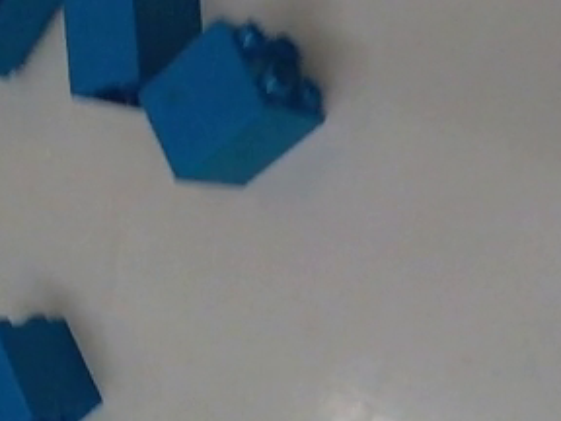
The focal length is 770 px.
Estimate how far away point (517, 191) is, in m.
0.206
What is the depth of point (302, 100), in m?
0.226
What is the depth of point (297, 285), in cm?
24.3
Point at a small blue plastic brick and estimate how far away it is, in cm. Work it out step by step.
Pixel: (230, 104)
Opposite edges: (166, 154), (297, 50)
Size in the image = √((297 − 166)² + (154 − 50)²) = 167 px
Actual size ≈ 5.1 cm
Depth = focal length × actual size ÷ size in the image = 770 × 5.1 ÷ 167 = 23.5 cm
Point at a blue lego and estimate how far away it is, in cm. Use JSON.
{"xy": [2, 0], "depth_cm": 27.9}
